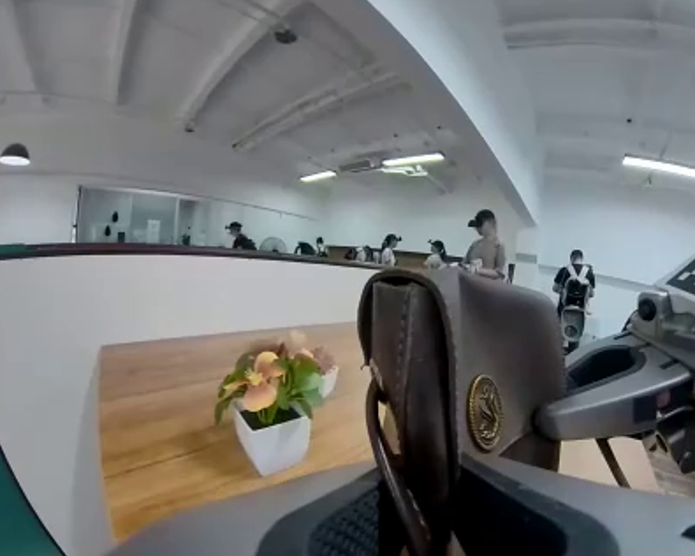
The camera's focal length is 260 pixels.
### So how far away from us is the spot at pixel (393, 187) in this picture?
Around 564 cm

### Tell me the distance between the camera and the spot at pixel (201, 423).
Around 34 cm

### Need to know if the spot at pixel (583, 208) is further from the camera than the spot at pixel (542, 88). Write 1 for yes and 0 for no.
1

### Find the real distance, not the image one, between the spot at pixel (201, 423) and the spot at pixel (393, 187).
Around 584 cm

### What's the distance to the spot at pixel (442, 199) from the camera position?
Around 489 cm

